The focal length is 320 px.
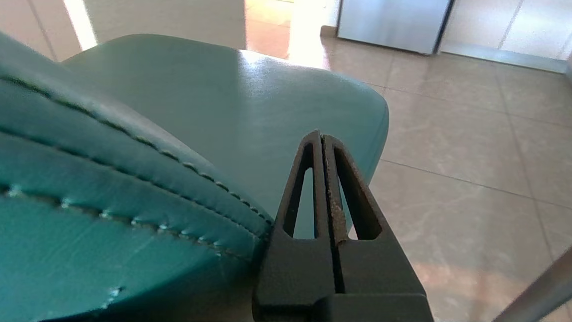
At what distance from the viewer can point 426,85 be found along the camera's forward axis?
171.7 centimetres

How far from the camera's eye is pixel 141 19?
26.35 inches

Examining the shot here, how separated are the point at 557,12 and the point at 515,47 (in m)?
0.244

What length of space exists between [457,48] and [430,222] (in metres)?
1.456

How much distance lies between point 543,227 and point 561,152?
1.682ft

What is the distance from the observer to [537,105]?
63.20 inches

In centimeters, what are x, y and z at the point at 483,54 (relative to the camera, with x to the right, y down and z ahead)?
(123.7, -66.3, 194.0)

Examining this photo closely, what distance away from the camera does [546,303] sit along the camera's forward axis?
505mm

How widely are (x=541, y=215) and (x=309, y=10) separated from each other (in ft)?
7.177

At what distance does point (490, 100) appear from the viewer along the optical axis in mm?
1623

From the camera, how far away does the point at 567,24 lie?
1.682 m

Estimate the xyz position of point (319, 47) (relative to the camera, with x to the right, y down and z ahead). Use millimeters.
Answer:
(218, -728, 2037)

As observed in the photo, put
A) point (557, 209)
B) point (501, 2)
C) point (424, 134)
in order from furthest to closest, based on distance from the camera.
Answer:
1. point (501, 2)
2. point (424, 134)
3. point (557, 209)

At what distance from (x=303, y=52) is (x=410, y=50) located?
2.236 ft

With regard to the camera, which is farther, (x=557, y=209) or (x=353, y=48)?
(x=353, y=48)

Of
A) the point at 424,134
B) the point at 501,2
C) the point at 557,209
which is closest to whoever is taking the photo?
the point at 557,209

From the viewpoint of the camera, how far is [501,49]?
6.162 ft

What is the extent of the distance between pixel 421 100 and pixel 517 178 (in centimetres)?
58.2

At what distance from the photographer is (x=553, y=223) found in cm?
103.7

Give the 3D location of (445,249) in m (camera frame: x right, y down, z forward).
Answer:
(0.478, 0.265, 0.947)

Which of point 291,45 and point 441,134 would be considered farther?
point 291,45

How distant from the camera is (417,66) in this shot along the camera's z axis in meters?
1.883
